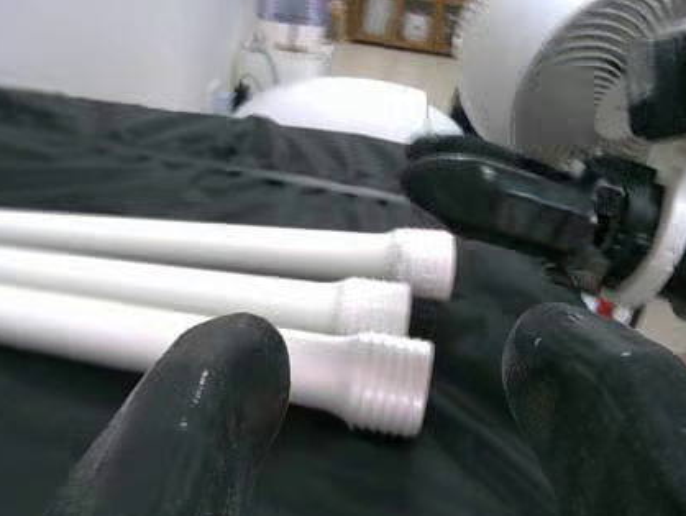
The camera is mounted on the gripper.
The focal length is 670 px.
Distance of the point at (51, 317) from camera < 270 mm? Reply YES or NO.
NO.

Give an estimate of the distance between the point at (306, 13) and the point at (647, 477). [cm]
Approximately 144.9 cm.

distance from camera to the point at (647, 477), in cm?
Approximately 6.3 cm.

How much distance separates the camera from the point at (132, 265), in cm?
Approximately 38.7 cm.

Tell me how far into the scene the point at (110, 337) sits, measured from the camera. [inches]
Approximately 13.3 in.

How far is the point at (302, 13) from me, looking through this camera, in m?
Approximately 1.409 m.

